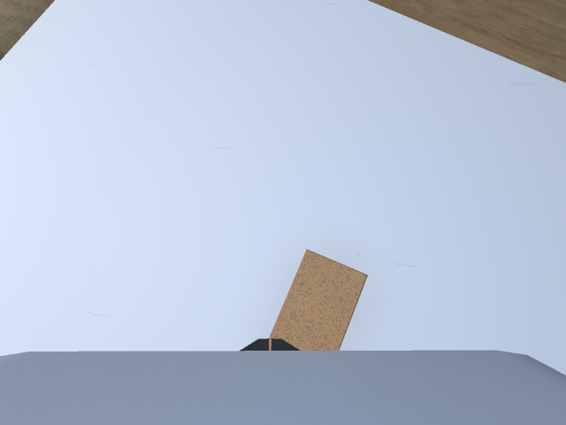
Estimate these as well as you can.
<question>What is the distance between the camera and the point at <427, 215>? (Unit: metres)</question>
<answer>Its depth is about 0.26 metres.</answer>
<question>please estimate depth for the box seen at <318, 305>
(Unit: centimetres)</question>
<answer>I'd say 22 centimetres.</answer>
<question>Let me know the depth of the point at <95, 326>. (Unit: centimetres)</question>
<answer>Depth: 28 centimetres.</answer>
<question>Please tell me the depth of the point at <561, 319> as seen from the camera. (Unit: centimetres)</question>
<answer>23 centimetres from the camera.</answer>
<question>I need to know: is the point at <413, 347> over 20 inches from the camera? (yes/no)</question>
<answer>no</answer>
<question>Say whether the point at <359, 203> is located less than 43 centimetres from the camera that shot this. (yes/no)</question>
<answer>yes</answer>
